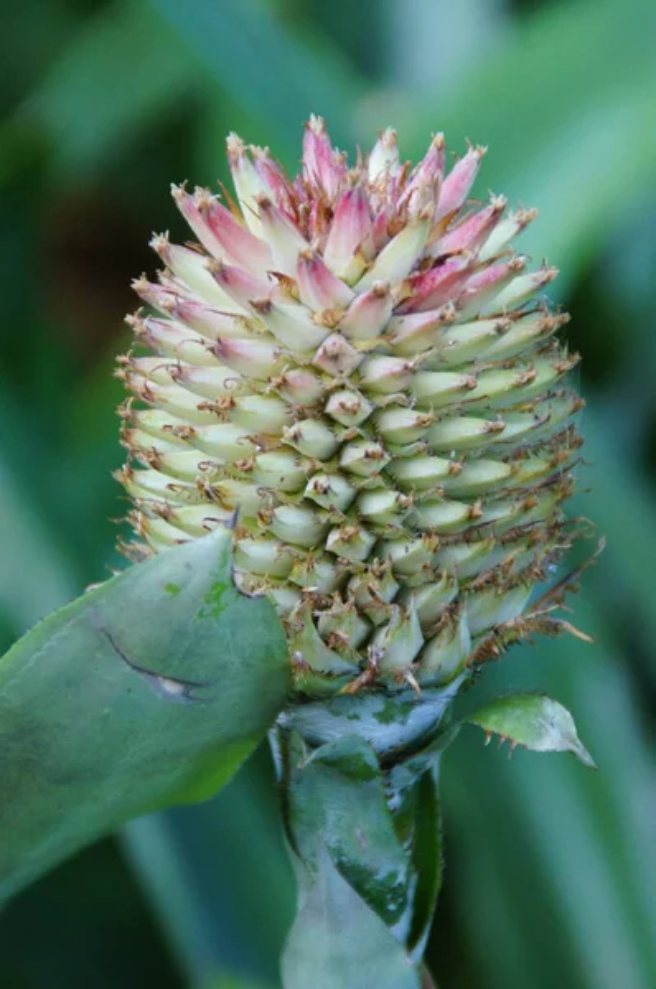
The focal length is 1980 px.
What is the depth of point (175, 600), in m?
0.352
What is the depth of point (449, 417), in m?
0.395
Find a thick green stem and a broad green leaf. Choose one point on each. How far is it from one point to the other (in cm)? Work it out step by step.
Thick green stem: at (361, 839), depth ≈ 39.8 cm
Broad green leaf: at (531, 724), depth ≈ 37.6 cm
Difference across the image ≈ 4.1 cm
Depth difference = 39.8 − 37.6 = 2.2 cm
Total distance = √(difference across the image² + depth difference²) = √(4.1² + 2.2²) = 4.7 cm
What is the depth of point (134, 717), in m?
0.363
